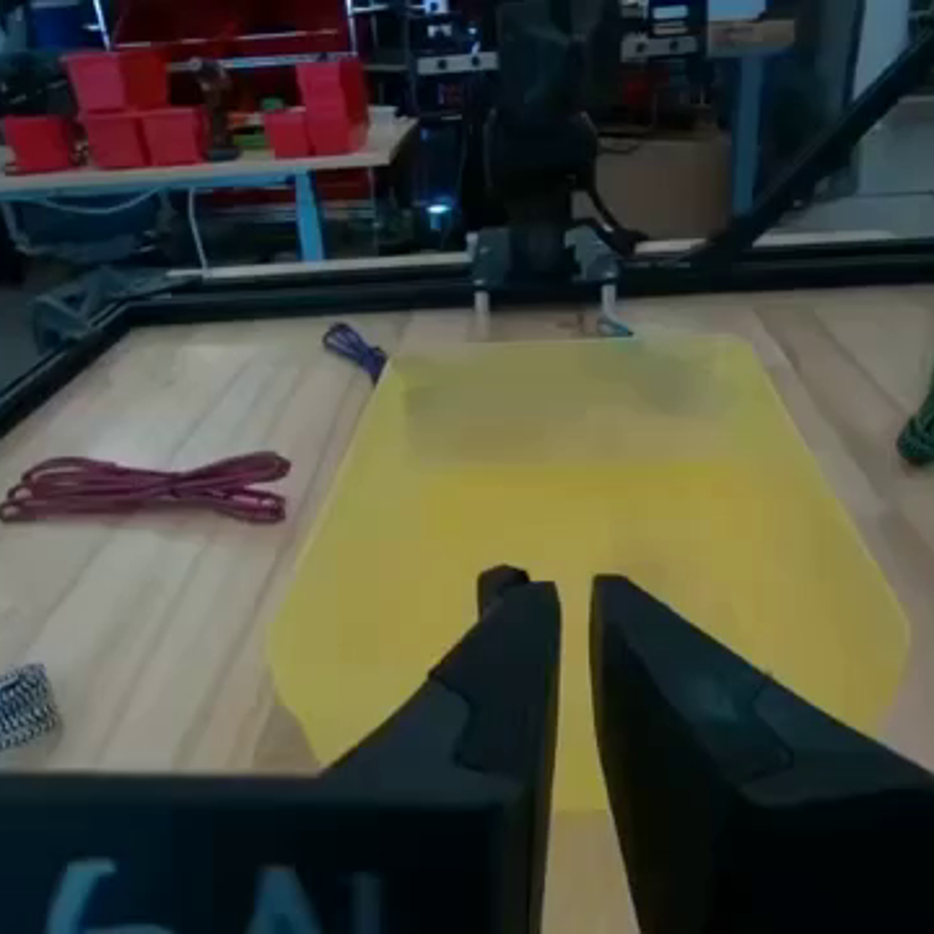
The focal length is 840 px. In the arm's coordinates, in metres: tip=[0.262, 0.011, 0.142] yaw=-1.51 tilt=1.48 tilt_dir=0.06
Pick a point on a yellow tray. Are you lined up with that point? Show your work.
Yellow tray: at (574, 457)
Spot straight below the gripper: below the picture
Gap right in the picture ~ 0.018 m
Gap up in the picture ~ 0.339 m
Picture right, in the arm's axes = (cos(yaw), sin(yaw)) = (cos(-1.51), sin(-1.51)) = (0.061, -0.998)
Picture up, in the arm's axes = (-sin(yaw), cos(yaw)) = (0.998, 0.061)
Move = gap right * picture right + gap up * picture up = 0.018 * (0.061, -0.998) + 0.339 * (0.998, 0.061) = (0.339, 0.003) m
New position = tip + move = (0.262, 0.011) + (0.339, 0.003) = (0.601, 0.014) m
Length of the move = sqrt(0.339**2 + 0.003**2) = 0.339 m
Lined up (within 0.02 m)? 0.339 >= 0.02, so no
